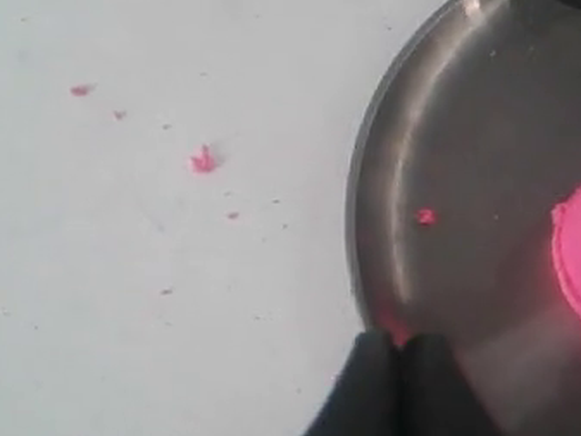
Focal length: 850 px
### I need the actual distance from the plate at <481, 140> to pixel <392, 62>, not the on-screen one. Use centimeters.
Around 4.7 cm

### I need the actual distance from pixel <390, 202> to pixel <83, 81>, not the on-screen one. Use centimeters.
Around 13.7 cm

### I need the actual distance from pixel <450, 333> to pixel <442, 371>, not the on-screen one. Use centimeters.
Around 19.5 cm

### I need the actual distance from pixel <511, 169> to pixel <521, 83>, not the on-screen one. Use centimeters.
Around 4.0 cm

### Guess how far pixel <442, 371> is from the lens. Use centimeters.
Around 10.3 cm

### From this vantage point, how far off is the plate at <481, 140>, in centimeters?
Around 32.3 cm

